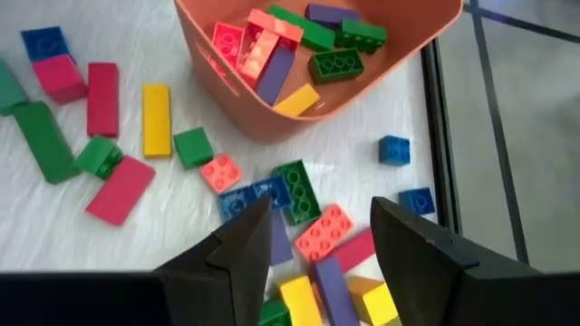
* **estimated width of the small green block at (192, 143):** 2.9 cm
